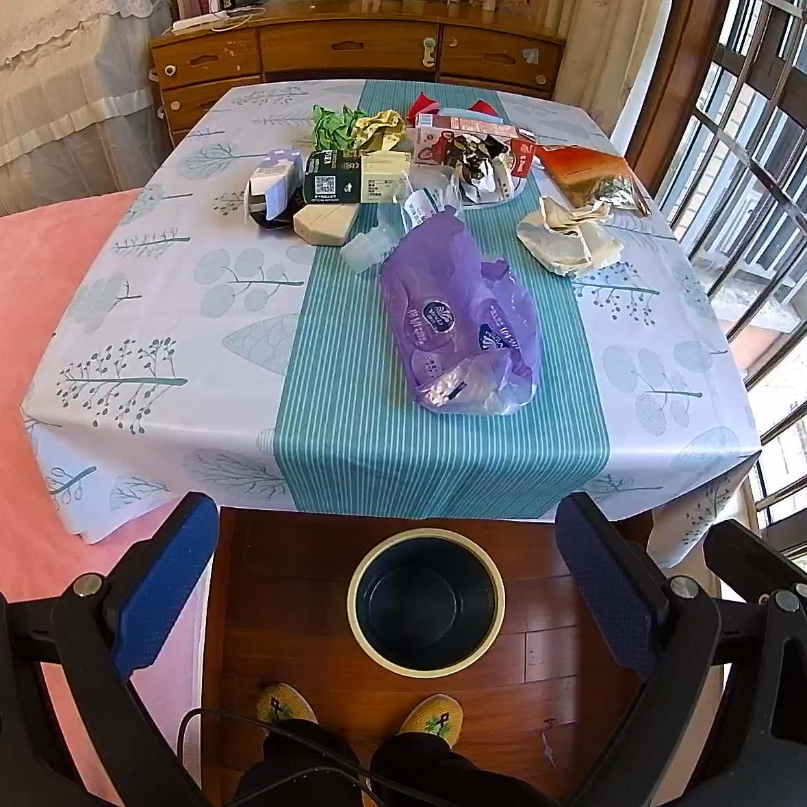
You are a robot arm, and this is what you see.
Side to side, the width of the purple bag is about 9.7 cm.
